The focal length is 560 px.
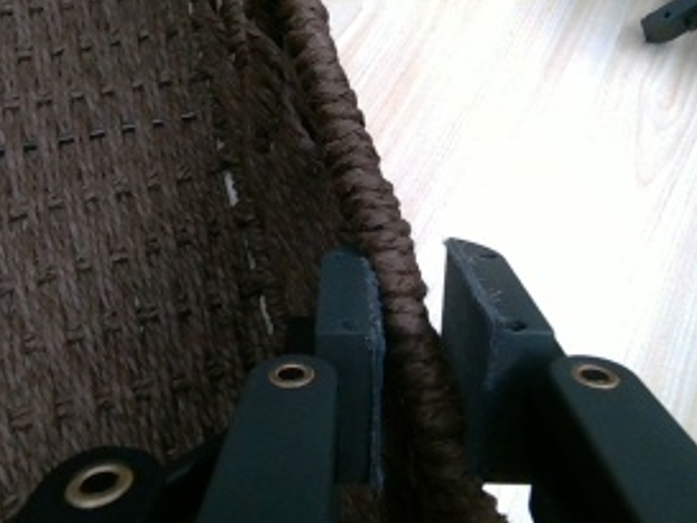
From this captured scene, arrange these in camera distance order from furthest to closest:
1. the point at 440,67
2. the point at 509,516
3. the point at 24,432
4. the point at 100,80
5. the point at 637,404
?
the point at 440,67
the point at 100,80
the point at 509,516
the point at 24,432
the point at 637,404

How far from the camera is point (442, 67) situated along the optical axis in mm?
269

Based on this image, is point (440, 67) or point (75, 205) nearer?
point (75, 205)

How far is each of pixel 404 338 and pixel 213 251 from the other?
12.1 cm

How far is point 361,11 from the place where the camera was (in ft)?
0.903

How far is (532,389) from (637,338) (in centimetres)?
17.9

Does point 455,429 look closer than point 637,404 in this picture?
No

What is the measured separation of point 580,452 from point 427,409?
0.031 metres

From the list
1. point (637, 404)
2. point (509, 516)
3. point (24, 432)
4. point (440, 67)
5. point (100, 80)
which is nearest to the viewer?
point (637, 404)

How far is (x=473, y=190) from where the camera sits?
0.245m

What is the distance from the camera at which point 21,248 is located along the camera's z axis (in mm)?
189

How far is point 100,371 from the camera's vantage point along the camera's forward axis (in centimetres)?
17.9

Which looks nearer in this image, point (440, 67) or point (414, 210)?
point (414, 210)

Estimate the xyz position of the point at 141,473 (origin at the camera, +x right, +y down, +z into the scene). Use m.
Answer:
(-0.022, 0.023, 0.060)

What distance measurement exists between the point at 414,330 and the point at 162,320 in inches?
4.69

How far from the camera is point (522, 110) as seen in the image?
26.6 cm

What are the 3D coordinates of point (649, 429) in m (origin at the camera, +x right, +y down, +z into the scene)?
(0.034, 0.019, 0.061)

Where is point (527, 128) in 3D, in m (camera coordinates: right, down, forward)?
(0.085, -0.063, 0.262)

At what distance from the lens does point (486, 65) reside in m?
0.273

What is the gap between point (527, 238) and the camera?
23.9 centimetres

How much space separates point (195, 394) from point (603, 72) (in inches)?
9.93

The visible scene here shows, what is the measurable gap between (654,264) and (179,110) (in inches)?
8.40

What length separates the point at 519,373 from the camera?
78 mm
